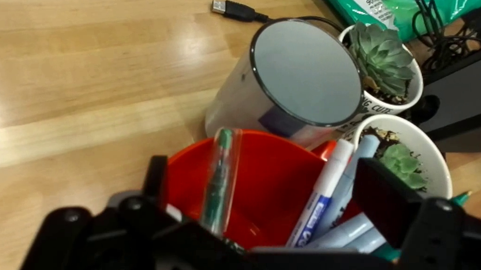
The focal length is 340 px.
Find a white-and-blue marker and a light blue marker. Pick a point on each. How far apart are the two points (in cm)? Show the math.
White-and-blue marker: at (331, 173), depth ≈ 18.8 cm
Light blue marker: at (368, 144), depth ≈ 18.3 cm
Offset across the image ≈ 2.4 cm
Depth offset = 18.8 − 18.3 = 0.5 cm
Total distance = √(offset across the image² + depth offset²) = √(2.4² + 0.5²) = 2.5 cm
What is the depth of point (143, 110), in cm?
26.2
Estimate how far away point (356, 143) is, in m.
0.236
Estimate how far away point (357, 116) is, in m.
0.281
